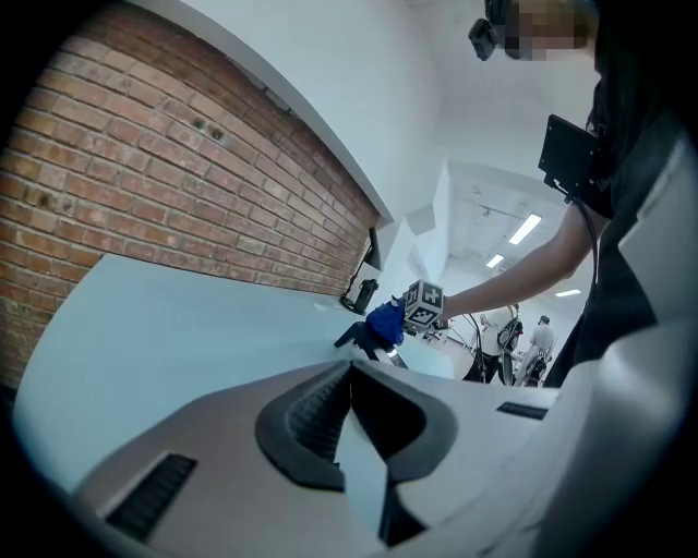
Of the cloth seen at 383,323 and the surface at 275,283, the shallower in depth is the cloth seen at 383,323.
The surface at 231,142 has a depth from the camera of 36.7 cm.
The actual distance between the surface at 498,250 and the cloth seen at 383,323 is close to 614.3 cm.
Measured from the camera, the surface at 498,250 is 421.0 cm away.
